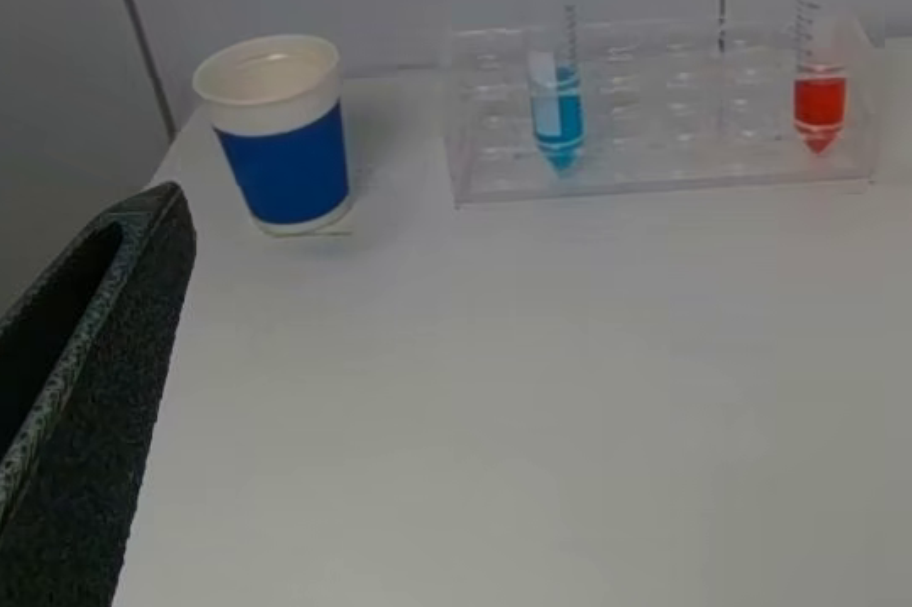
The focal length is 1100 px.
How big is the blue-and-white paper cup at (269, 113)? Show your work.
Real size: about 11.4 cm
Opposite edges: (263, 36), (279, 233)
Apparent size = sqrt((279 - 263)^2 + (233 - 36)^2) = 198 px
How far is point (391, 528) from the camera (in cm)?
45.1
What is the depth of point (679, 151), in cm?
63.0
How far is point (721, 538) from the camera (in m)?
0.431
